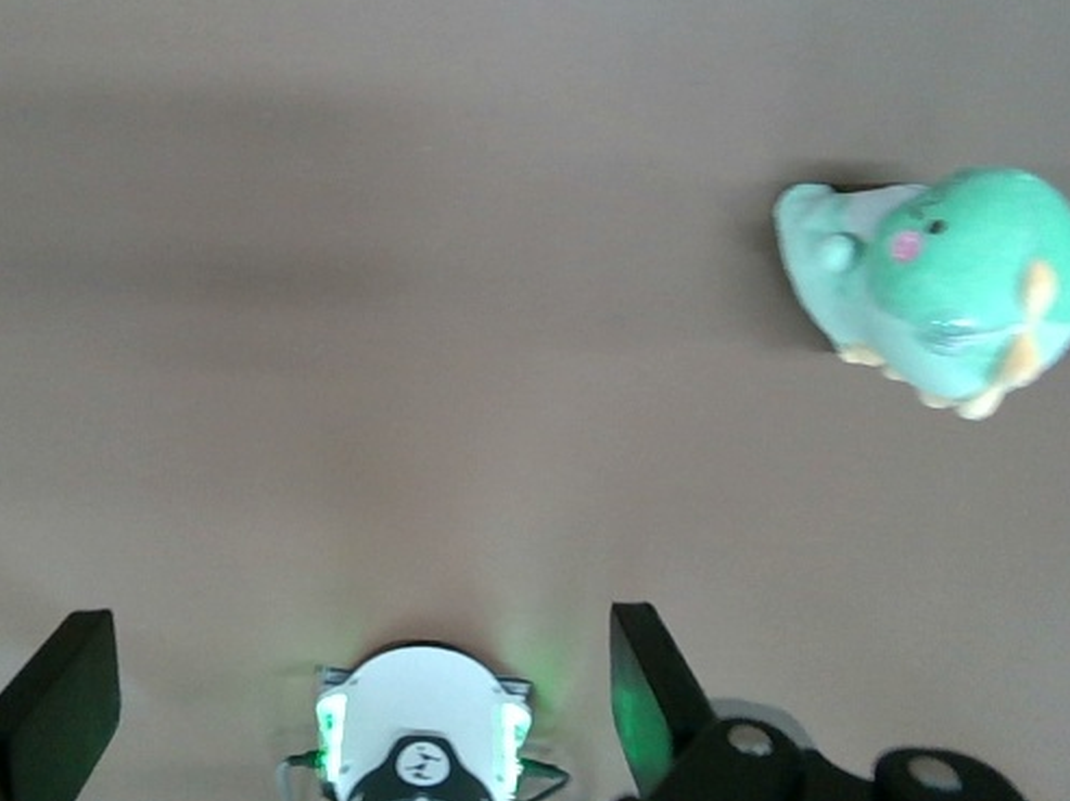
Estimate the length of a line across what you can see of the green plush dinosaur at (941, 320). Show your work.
Physical span ~ 12.1 cm
Opposite edges: (931, 186), (948, 407)
Span in the image = sqrt((948 - 931)**2 + (407 - 186)**2) = 222 px
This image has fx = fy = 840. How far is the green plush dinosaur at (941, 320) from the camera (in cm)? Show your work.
Depth = focal length * physical span / span in the image = 840 * 12.1 / 222 = 45.8 cm
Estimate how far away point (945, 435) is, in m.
0.639
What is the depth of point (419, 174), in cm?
57.8
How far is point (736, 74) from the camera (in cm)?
54.6
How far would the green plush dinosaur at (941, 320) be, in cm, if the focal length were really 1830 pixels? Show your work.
Depth = focal length * physical span / span in the image = 1830 * 12.1 / 222 = 99.7 cm
